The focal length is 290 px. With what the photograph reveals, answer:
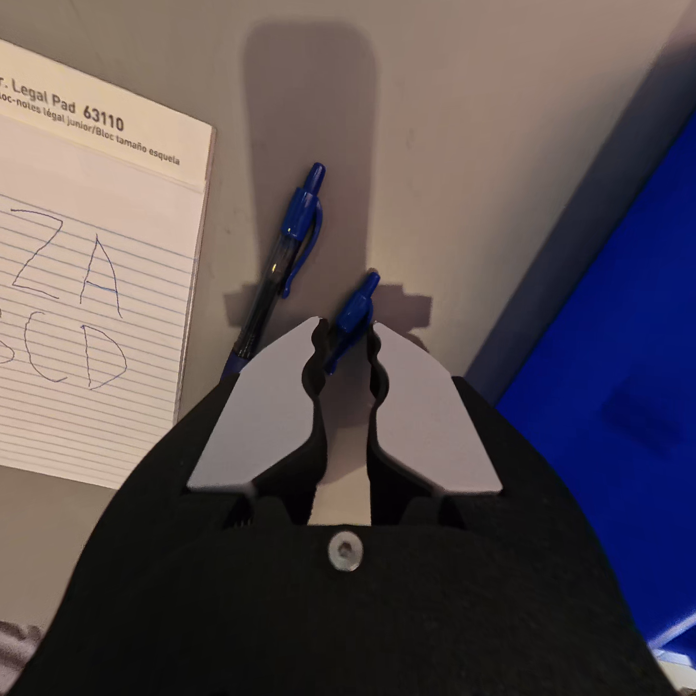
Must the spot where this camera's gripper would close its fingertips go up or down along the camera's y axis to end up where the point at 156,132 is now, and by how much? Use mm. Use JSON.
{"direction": "up", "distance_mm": 71}

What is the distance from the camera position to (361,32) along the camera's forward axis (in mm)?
101

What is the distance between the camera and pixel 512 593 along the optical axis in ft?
0.14

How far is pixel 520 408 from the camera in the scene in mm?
143

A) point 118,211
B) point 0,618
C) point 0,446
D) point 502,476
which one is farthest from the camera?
point 0,618

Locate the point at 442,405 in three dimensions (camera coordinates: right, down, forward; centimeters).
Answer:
(2.7, 1.6, 8.3)

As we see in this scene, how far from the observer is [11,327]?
13.8 cm

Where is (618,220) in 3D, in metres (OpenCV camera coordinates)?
(0.119, -0.056, 0.128)

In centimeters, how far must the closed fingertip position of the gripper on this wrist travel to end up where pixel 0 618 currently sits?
37.5

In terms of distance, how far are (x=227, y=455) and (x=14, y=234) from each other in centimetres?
14.4

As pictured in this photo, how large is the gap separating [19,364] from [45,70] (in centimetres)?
12.8

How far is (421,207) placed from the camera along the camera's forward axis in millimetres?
124

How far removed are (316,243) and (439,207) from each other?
55 mm

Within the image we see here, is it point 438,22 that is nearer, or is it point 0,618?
point 438,22

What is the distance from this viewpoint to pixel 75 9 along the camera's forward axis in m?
0.10

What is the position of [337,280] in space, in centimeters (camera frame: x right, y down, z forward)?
(-0.5, -3.1, 13.5)

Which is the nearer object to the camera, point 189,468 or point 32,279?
point 189,468

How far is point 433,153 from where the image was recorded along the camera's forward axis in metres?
0.12

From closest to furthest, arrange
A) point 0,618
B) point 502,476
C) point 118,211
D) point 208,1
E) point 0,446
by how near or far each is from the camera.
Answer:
point 502,476 → point 208,1 → point 118,211 → point 0,446 → point 0,618

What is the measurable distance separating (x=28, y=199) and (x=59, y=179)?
16 millimetres

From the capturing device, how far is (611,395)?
100 mm

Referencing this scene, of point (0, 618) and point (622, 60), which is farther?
point (0, 618)

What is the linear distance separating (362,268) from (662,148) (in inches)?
5.07

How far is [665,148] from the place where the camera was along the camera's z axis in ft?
0.39

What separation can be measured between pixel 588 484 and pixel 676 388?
1.54 inches

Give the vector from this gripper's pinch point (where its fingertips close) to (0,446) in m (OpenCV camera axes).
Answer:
(-0.196, 0.066, 0.023)

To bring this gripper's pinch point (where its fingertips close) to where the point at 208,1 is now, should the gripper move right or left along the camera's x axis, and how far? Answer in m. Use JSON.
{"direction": "left", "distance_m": 0.045}
